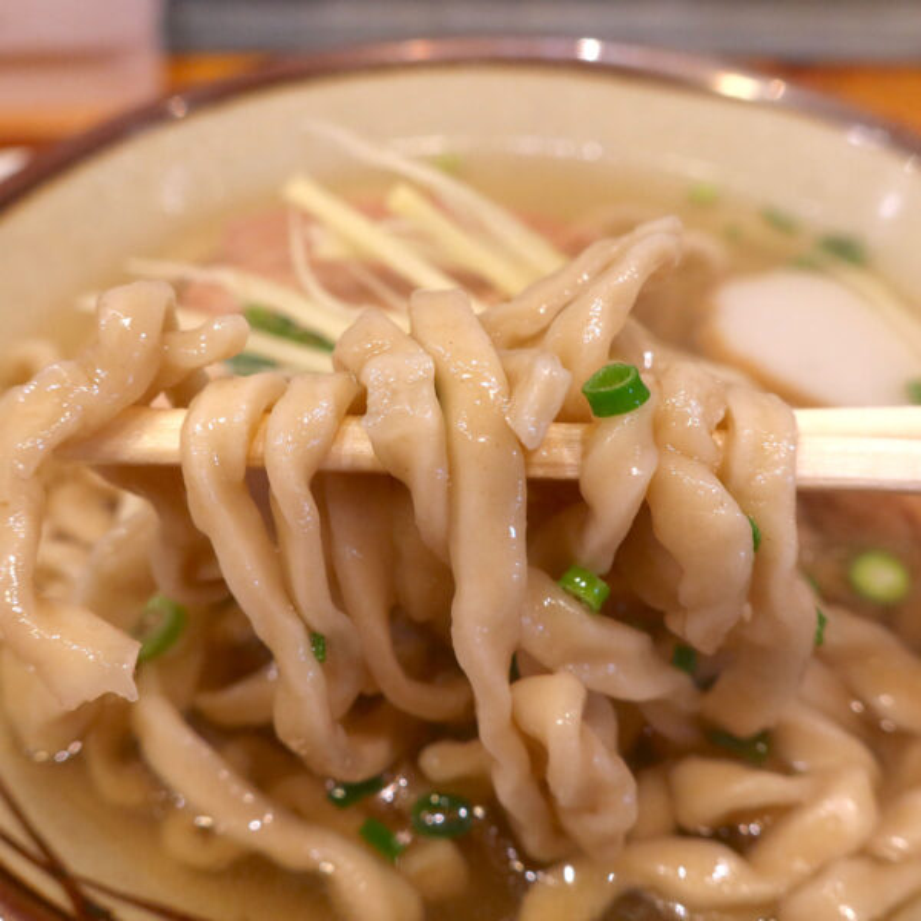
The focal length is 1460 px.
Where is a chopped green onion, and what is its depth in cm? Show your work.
Pixel: (283, 327)
Edge pixels: (243, 309), (332, 349)
Size in the image = √((332 − 243)² + (349 − 309)²) = 98 px
Physical size ≈ 1.6 cm
Depth = focal length × physical size ÷ size in the image = 1460 × 1.6 ÷ 98 = 23.8 cm
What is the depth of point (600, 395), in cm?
16.9
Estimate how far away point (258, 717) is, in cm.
20.1
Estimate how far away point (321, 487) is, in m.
0.18
